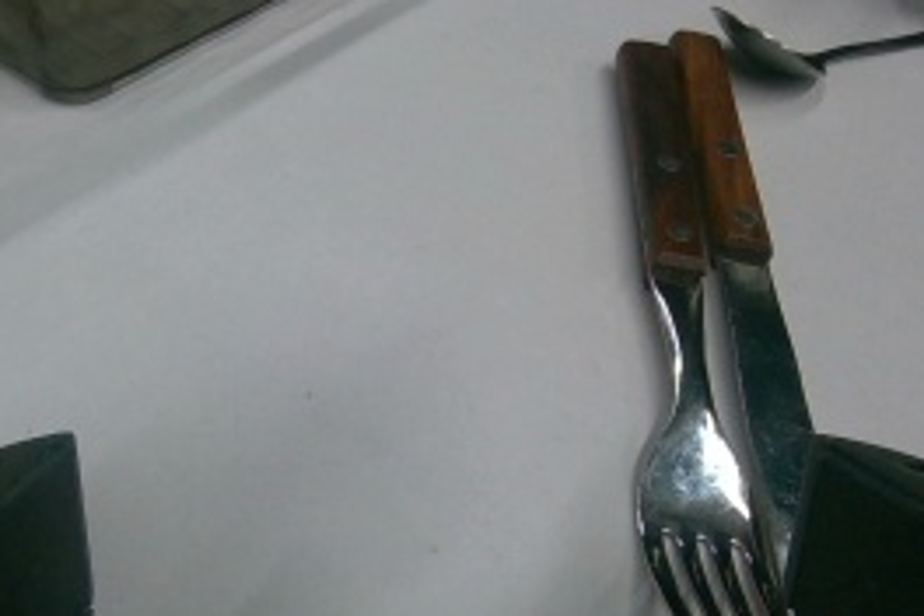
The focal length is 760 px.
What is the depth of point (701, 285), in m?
0.17
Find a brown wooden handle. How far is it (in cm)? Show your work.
Pixel: (649, 75)
Edges: (632, 164), (687, 155)
Apparent span = sqrt((687 - 632)^2 + (164 - 155)^2) = 56 px
Actual span: about 1.5 cm
Distance from the camera = focal length * actual span / apparent span = 760 * 1.5 / 56 = 20.4 cm
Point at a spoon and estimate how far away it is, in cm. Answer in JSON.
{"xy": [768, 54], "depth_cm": 23.6}
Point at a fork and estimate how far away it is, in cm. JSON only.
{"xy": [698, 547], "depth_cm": 13.8}
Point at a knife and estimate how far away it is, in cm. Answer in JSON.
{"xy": [771, 393], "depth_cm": 15.9}
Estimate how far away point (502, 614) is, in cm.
13.2
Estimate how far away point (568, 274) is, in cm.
18.3
